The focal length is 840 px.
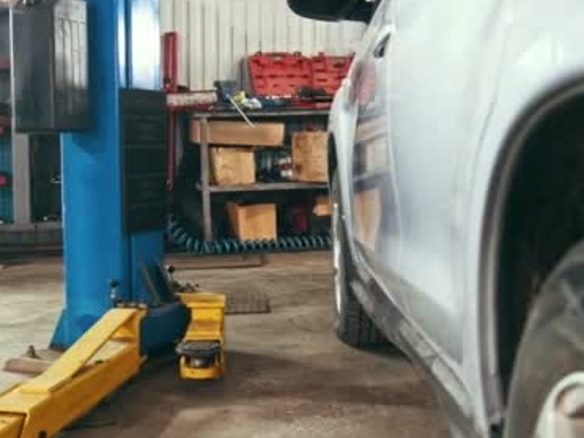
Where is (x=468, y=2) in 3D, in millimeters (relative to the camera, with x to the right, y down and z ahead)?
(289, -355, 1382)

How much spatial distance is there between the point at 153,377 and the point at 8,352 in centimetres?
84

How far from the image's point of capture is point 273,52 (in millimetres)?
8095

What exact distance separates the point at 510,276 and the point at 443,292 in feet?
0.87

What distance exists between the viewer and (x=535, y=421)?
991mm

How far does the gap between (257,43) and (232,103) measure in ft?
4.78

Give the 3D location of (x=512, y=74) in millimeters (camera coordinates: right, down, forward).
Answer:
(291, -190, 1116)

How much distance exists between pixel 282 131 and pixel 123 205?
3837mm

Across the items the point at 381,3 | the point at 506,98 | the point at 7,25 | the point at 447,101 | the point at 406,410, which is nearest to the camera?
the point at 506,98

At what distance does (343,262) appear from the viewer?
3199mm

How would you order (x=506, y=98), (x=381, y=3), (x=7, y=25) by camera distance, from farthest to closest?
(x=7, y=25) > (x=381, y=3) > (x=506, y=98)

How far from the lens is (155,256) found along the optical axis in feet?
11.4

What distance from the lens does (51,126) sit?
9.90 ft

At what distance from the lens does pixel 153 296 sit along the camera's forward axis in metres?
3.34

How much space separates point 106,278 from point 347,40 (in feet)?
18.5

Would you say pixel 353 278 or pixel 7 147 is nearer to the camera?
pixel 353 278

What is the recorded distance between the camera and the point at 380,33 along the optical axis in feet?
7.01

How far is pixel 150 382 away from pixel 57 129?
0.99 meters

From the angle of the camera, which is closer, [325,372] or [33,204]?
[325,372]

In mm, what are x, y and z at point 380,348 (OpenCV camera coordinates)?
(375, 553, 3604)

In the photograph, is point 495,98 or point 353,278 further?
point 353,278

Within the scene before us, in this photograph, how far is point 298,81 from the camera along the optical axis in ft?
25.2

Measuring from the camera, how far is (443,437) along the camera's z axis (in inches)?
101
